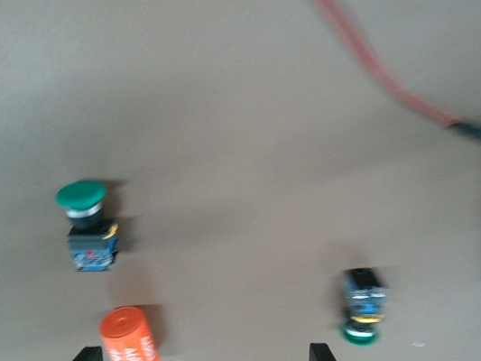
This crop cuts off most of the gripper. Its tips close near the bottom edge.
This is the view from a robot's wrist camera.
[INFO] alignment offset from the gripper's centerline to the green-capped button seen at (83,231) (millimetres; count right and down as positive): [-118, -40]
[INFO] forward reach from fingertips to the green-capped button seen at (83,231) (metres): 0.14
